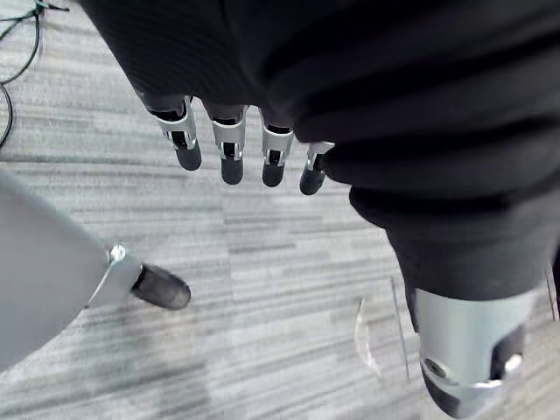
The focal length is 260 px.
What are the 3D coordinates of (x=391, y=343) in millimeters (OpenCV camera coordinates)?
(285, 339, 731)

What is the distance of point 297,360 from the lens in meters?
0.608

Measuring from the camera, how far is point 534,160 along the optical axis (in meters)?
0.071

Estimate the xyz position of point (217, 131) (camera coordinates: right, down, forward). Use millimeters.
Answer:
(-33, -41, 123)

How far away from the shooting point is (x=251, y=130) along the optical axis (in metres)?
0.662

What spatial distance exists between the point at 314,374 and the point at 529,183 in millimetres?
656

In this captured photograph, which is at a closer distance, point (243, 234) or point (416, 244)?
point (416, 244)

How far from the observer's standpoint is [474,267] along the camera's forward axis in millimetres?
100

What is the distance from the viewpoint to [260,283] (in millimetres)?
602

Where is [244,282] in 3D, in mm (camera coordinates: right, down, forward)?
(-95, 139, 587)

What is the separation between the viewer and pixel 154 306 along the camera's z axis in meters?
0.507

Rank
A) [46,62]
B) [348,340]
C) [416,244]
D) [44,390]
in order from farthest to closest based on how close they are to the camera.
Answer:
[348,340], [46,62], [44,390], [416,244]

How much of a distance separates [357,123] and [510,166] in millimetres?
49

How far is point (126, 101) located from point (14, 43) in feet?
0.689

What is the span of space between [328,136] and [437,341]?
123 mm

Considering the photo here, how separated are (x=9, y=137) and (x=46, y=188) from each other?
0.107 metres

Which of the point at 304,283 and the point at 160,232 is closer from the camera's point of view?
the point at 160,232

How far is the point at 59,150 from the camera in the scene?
485 millimetres

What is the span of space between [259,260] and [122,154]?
1.163ft

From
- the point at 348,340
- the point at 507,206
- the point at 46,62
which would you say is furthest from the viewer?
the point at 348,340

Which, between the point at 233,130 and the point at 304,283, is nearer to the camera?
the point at 233,130

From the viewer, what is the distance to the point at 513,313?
0.349 ft

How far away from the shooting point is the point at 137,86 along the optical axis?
76 mm
